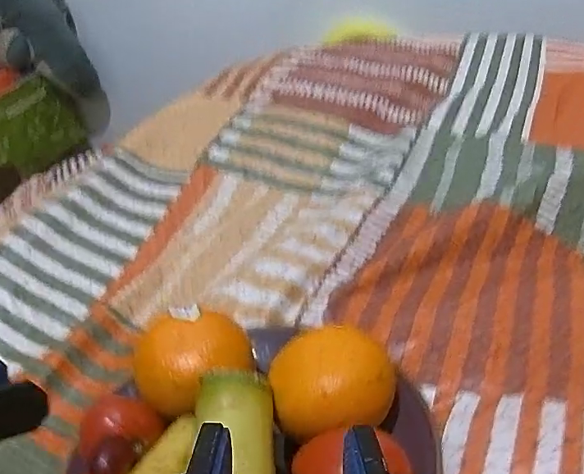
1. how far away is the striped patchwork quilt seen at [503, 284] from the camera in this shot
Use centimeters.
30.5 cm.
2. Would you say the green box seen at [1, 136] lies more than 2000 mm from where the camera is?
No.
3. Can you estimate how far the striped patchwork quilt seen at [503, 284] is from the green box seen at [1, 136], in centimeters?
145.6 cm.
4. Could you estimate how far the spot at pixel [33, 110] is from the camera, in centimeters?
142.2 cm.
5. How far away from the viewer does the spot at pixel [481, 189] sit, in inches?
15.9 in.
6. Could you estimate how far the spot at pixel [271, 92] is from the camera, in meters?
0.550 m.
